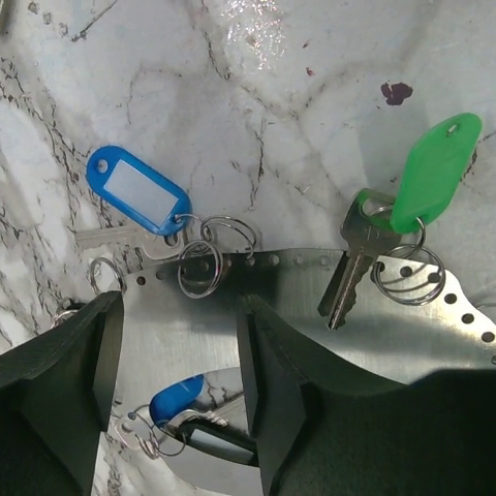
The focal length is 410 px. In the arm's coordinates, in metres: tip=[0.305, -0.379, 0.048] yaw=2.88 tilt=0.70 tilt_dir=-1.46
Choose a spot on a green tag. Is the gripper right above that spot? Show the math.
Green tag: pixel (438, 159)
Going straight down, the gripper lands at: (199, 284)
Offset right in the picture ≈ 0.080 m
Offset up in the picture ≈ 0.053 m
Picture right, in the arm's axes = (cos(yaw), sin(yaw)) = (cos(2.88), sin(2.88)) = (-0.966, 0.259)
Picture up, in the arm's axes = (-sin(yaw), cos(yaw)) = (-0.259, -0.966)
Move = offset right × picture right + offset up × picture up = 0.080 × (-0.966, 0.259) + 0.053 × (-0.259, -0.966) = (-0.091, -0.030) m
New position = tip + move = (0.305, -0.379) + (-0.091, -0.030) = (0.214, -0.409) m
Distance to move = √((-0.091)² + (-0.030)²) = 0.096 m
Lined up (within 0.02 m)? 0.096 ≥ 0.02, so no
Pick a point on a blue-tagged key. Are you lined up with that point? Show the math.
Blue-tagged key: pixel (124, 181)
Going straight down, the gripper lands at: (199, 284)
Offset right in the picture ≈ -0.031 m
Offset up in the picture ≈ 0.043 m
Picture right, in the arm's axes = (cos(yaw), sin(yaw)) = (cos(2.88), sin(2.88)) = (-0.966, 0.259)
Picture up, in the arm's axes = (-sin(yaw), cos(yaw)) = (-0.259, -0.966)
Move = offset right × picture right + offset up × picture up = -0.031 × (-0.966, 0.259) + 0.043 × (-0.259, -0.966) = (0.019, -0.050) m
New position = tip + move = (0.305, -0.379) + (0.019, -0.050) = (0.324, -0.429) m
Distance to move = √(0.019² + (-0.050)²) = 0.053 m
Lined up (within 0.02 m)? 0.053 ≥ 0.02, so no
